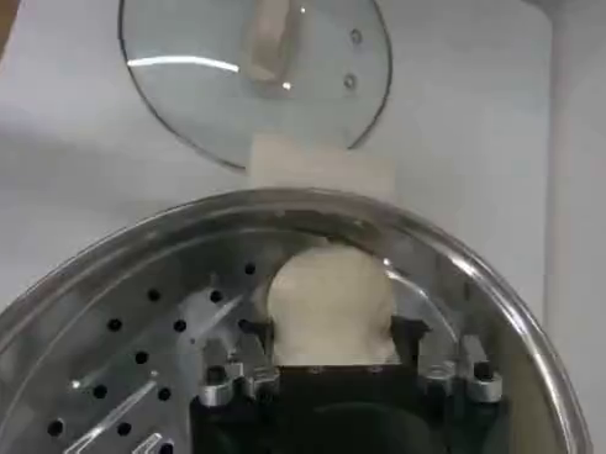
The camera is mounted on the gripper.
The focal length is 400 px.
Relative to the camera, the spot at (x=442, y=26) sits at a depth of 49.2cm.
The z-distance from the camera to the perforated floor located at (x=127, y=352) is 21.1cm.
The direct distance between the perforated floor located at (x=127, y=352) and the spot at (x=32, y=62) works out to 30.9cm.
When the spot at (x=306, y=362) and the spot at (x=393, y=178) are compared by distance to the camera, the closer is the spot at (x=306, y=362).
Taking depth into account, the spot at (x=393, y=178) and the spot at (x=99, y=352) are 17.6cm apart.
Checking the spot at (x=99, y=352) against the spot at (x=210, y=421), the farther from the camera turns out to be the spot at (x=99, y=352).
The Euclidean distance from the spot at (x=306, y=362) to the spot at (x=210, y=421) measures 6.7cm.
